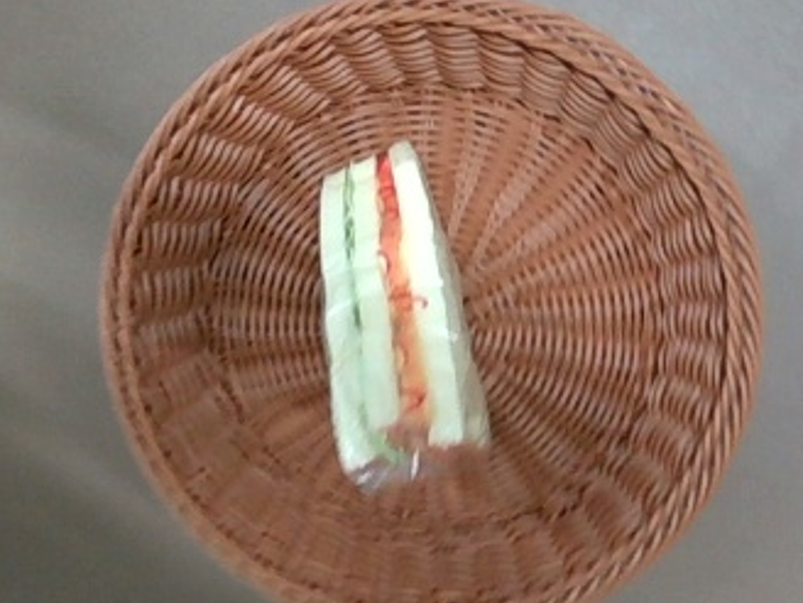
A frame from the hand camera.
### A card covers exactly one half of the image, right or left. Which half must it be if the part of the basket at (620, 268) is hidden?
right

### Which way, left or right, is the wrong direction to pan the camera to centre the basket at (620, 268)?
left

